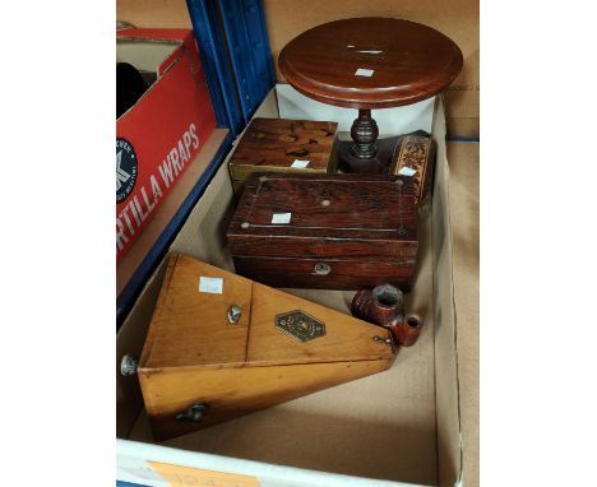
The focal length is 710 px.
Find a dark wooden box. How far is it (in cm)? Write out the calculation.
Location: (327, 232)
Edge pixels: (230, 230), (416, 232)
Size in the image = √((416 - 230)² + (232 - 230)²) = 186 px
Real size ≈ 17.9 cm
Depth = focal length · real size / size in the image = 710 · 17.9 / 186 = 68.3 cm
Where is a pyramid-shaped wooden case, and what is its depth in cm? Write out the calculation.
Location: (243, 349)
Edge pixels: (140, 357), (388, 339)
Size in the image = √((388 - 140)² + (357 - 339)²) = 249 px
Real size ≈ 20.8 cm
Depth = focal length · real size / size in the image = 710 · 20.8 / 249 = 59.3 cm
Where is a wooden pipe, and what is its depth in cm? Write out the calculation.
Location: (388, 312)
Edge pixels: (359, 291), (417, 335)
Size in the image = √((417 - 359)² + (335 - 291)²) = 73 px
Real size ≈ 6.7 cm
Depth = focal length · real size / size in the image = 710 · 6.7 / 73 = 65.2 cm
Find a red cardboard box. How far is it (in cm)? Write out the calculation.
Location: (157, 124)
Edge pixels: (119, 259), (175, 29)
Size in the image = √((175 - 119)² + (259 - 29)²) = 237 px
Real size ≈ 25.5 cm
Depth = focal length · real size / size in the image = 710 · 25.5 / 237 = 76.4 cm
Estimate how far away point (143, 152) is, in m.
0.72
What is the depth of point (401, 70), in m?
0.70
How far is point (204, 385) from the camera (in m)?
0.57
